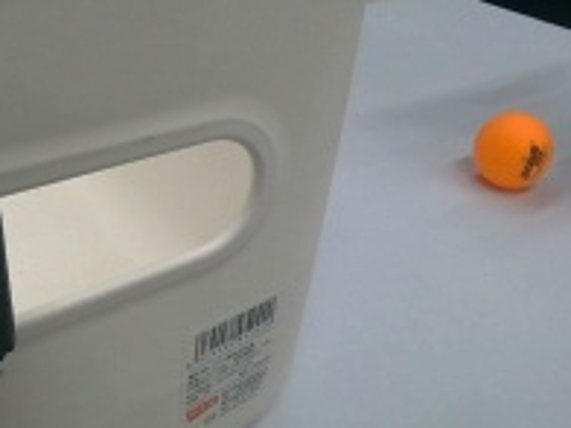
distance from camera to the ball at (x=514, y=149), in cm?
32.6 cm.
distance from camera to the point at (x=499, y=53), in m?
0.558 m.
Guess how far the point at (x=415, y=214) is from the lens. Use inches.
12.5 in.
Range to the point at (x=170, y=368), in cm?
15.7 cm.
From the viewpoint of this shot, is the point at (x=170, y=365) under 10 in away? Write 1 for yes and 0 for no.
1
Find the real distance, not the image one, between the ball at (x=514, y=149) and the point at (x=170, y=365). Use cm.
23.4 cm.
